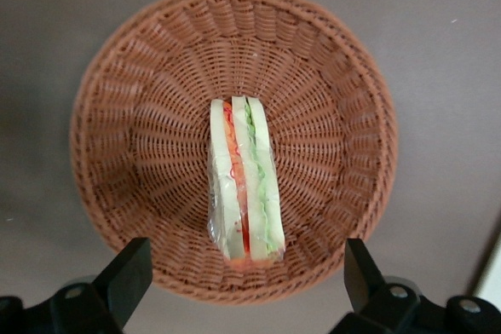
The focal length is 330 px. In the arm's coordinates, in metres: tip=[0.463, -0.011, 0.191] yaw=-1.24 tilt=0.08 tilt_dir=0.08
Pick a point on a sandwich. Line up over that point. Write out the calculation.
Sandwich: at (244, 225)
Spot straight below the gripper: (256, 195)
Gap right in the picture ≈ -0.008 m
Gap up in the picture ≈ -0.020 m
Picture right, in the arm's axes = (cos(yaw), sin(yaw)) = (cos(-1.24), sin(-1.24)) = (0.325, -0.946)
Picture up, in the arm's axes = (-sin(yaw), cos(yaw)) = (0.946, 0.325)
Move = gap right × picture right + gap up × picture up = -0.008 × (0.325, -0.946) + (-0.020) × (0.946, 0.325) = (-0.022, 0.001) m
New position = tip + move = (0.463, -0.011) + (-0.022, 0.001) = (0.441, -0.010) m
Length of the move = √((-0.022)² + 0.001²) = 0.022 m
Already lined up (within 0.02 m)? 0.022 ≥ 0.02, so no
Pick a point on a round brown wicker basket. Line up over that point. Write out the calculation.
Round brown wicker basket: at (210, 42)
Spot straight below the gripper: (256, 195)
Gap right in the picture ≈ -0.044 m
Gap up in the picture ≈ 0.133 m
Picture right, in the arm's axes = (cos(yaw), sin(yaw)) = (cos(-1.24), sin(-1.24)) = (0.325, -0.946)
Picture up, in the arm's axes = (-sin(yaw), cos(yaw)) = (0.946, 0.325)
Move = gap right × picture right + gap up × picture up = -0.044 × (0.325, -0.946) + 0.133 × (0.946, 0.325) = (0.112, 0.085) m
New position = tip + move = (0.463, -0.011) + (0.112, 0.085) = (0.575, 0.074) m
Length of the move = √(0.112² + 0.085²) = 0.141 m
Already lined up (within 0.02 m)? 0.141 ≥ 0.02, so no
